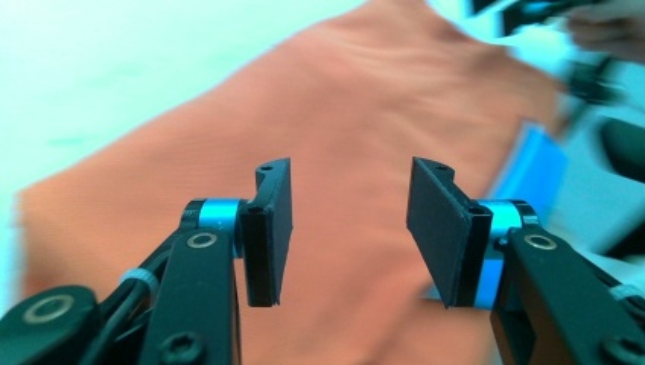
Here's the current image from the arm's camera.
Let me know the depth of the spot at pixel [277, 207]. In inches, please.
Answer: 3.5
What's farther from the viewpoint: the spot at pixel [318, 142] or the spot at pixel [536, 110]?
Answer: spot at pixel [536, 110]
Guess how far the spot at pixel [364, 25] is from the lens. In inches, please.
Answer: 13.4
